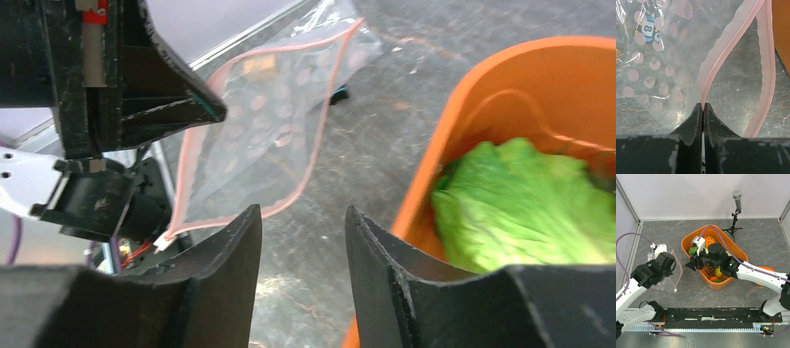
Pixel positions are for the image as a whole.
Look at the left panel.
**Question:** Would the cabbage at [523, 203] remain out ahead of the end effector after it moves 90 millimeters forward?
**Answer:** No

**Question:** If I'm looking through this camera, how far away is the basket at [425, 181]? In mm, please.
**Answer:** 202

